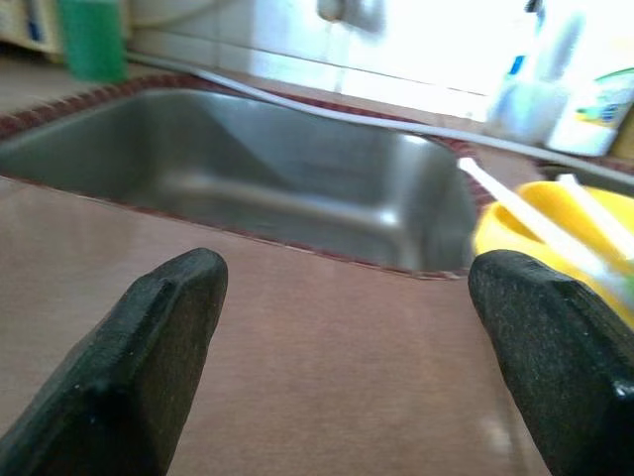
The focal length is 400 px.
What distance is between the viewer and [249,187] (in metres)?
0.593

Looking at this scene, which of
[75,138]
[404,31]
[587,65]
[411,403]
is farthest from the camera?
[404,31]

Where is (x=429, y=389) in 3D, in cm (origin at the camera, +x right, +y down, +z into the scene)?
(4.7, 6.6, 16.9)

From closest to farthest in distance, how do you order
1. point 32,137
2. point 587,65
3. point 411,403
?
1. point 411,403
2. point 32,137
3. point 587,65

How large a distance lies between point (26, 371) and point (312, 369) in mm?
109

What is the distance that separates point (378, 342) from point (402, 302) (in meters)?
0.034

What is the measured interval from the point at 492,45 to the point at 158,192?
497 mm

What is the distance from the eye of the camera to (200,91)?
0.541m

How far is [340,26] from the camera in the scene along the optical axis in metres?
0.555

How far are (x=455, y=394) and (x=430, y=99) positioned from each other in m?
0.500

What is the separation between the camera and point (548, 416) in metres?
0.072

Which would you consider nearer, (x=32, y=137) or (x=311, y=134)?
(x=32, y=137)

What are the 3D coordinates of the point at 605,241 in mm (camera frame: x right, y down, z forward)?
(152, 4, 210)

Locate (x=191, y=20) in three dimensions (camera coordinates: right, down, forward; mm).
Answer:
(-187, -315, 583)

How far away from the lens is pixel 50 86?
1.399ft

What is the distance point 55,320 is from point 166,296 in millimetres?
134

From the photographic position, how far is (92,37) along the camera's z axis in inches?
17.14

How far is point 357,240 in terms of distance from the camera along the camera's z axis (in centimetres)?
55.2

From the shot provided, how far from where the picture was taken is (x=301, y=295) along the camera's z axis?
0.206m

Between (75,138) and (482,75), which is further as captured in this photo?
(482,75)

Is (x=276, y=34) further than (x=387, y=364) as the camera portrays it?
Yes

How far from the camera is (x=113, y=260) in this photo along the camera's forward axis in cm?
20.6

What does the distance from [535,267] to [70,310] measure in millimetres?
181
